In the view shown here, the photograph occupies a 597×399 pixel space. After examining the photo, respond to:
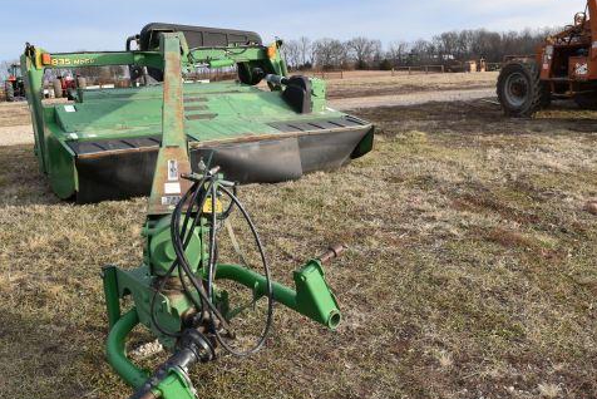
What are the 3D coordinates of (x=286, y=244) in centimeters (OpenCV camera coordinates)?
(-8, 29, 422)

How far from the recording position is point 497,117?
10.7 m

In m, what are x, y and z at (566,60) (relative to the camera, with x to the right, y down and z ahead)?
(4.22, -2.18, 10.11)

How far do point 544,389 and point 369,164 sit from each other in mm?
4244

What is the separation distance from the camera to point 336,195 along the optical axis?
17.7ft

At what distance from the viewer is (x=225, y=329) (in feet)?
7.69

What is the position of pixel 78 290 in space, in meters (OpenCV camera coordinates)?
(-1.21, 0.50, 3.54)

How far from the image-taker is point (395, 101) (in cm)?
1555

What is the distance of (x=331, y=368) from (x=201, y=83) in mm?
4383

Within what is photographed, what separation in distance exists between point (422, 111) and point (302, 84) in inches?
251

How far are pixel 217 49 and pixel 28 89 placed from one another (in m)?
1.78

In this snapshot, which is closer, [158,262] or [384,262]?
[158,262]

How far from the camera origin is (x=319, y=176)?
19.6 feet

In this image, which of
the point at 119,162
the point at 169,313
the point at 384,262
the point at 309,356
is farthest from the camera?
the point at 119,162

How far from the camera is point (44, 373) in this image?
2.73 metres

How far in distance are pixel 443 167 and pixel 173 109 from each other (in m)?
4.16

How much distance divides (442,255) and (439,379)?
143cm

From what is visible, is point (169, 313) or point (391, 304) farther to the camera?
point (391, 304)

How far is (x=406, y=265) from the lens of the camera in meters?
3.84

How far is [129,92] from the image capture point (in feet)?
19.6

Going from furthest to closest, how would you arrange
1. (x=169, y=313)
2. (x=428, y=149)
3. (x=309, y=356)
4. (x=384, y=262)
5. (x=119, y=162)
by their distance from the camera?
(x=428, y=149), (x=119, y=162), (x=384, y=262), (x=309, y=356), (x=169, y=313)

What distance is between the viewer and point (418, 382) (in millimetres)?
2648

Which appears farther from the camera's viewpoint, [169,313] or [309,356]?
[309,356]
